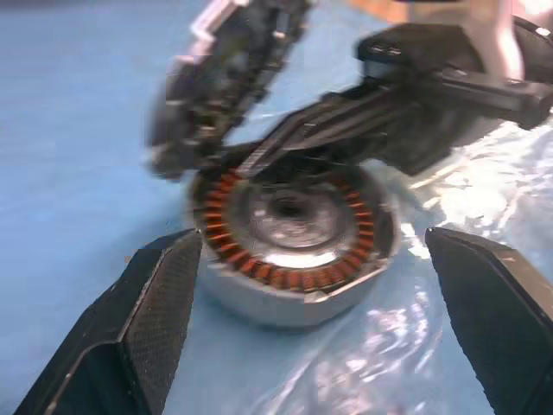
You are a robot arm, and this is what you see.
Tell me how far into the scene the point at (430, 326) sits, measured from the camera. (in mm) A rough figure will do. Tell me briefly. Depth: 143 mm.
The point at (433, 387) — depth in mm? A rough figure will do. Tell me briefly. Looks like 125 mm.
Is the point at (324, 256) nearer than 300 mm to the camera or not? yep
Estimate how far the point at (530, 78) lies from the point at (324, 256) in the physical scene. (in mm) A rough figure will do. Tell me briefly. About 117 mm, straight-line.
How far away from the viewer does the point at (202, 258) sit in mm? A rough figure will do. Tell me briefly. Close to 122 mm.
Can you see whether the point at (530, 78) or the point at (533, 369) is farther from the camera? Tell me briefly. Farther: the point at (530, 78)
Let me know the depth of the point at (161, 296). (in mm) A rough figure will do. Tell me briefly. Approximately 73 mm.
Report the point-to-point distance between the point at (533, 369) and the point at (430, 326). (in mm) A rough figure will do. Tell me briefly. Best guess: 87 mm.
